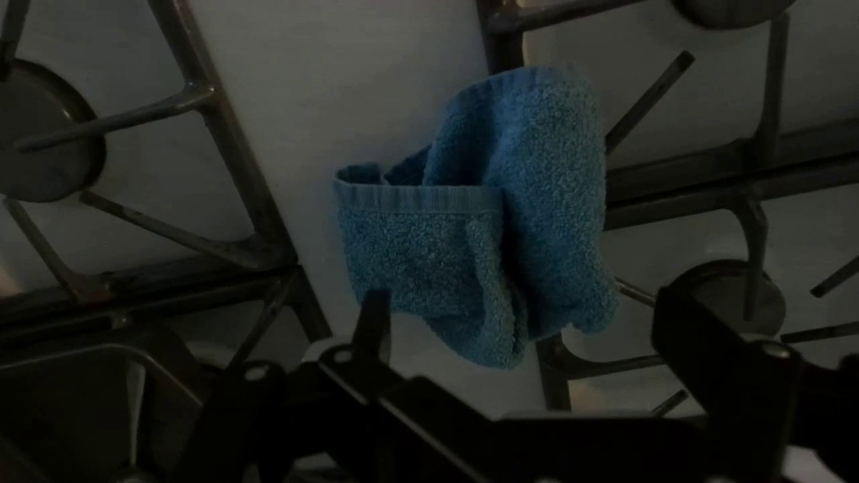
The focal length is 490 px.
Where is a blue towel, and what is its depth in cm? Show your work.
Location: (472, 227)
Edges: (455, 96), (507, 367)
Size in pixels = sqrt((507 - 455)^2 + (367 - 96)^2) = 276 px
Real size ≈ 15.0 cm
Depth = focal length * real size / size in pixels = 490 * 15.0 / 276 = 26.6 cm
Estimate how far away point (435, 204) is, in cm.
25.3
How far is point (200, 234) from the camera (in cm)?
32.5
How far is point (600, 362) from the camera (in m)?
0.360
